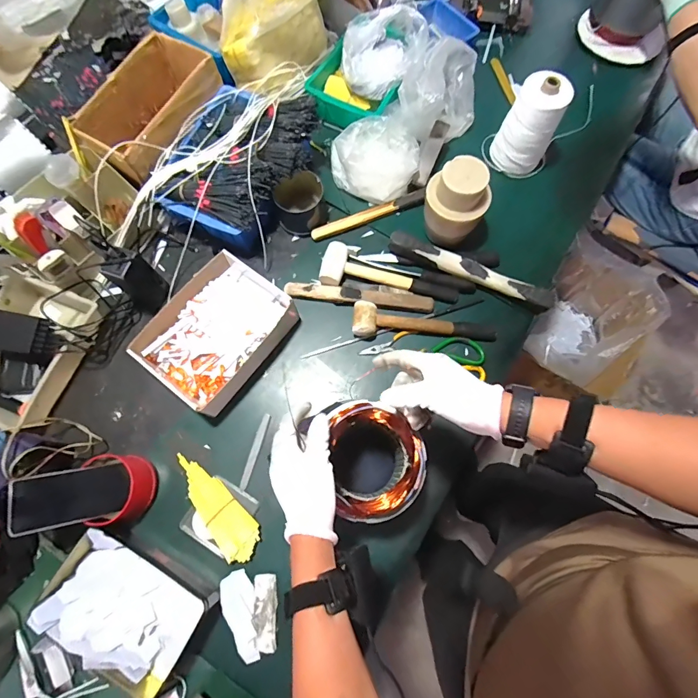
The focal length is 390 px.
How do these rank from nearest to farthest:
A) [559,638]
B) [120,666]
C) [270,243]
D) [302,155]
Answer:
[559,638] → [120,666] → [302,155] → [270,243]

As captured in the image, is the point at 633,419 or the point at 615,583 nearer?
the point at 615,583

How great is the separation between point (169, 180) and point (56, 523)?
598 mm

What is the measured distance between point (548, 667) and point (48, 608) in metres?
0.646

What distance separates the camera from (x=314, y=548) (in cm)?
39.2

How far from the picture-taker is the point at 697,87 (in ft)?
2.503

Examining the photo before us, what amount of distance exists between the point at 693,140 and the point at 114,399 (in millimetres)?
1494

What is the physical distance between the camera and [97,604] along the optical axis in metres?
0.569

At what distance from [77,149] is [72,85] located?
35.5 centimetres

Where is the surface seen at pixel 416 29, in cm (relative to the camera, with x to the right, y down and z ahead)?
(14.0, -66.1, 80.7)

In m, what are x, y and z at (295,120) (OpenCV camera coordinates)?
(-0.100, -0.428, 0.730)

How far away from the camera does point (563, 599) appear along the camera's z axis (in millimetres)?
333

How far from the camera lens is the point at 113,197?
761 millimetres

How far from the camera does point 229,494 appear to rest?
644 mm

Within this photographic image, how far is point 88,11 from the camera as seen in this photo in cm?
101.7

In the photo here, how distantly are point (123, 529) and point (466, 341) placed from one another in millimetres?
658

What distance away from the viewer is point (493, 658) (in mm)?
321

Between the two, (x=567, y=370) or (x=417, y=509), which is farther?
(x=567, y=370)

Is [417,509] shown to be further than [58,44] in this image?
No

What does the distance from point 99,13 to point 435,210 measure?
3.494 feet

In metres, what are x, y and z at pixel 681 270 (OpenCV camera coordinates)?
(0.963, -0.229, 1.129)

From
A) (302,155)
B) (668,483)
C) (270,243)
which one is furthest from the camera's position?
(270,243)

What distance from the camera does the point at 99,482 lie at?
0.618 meters
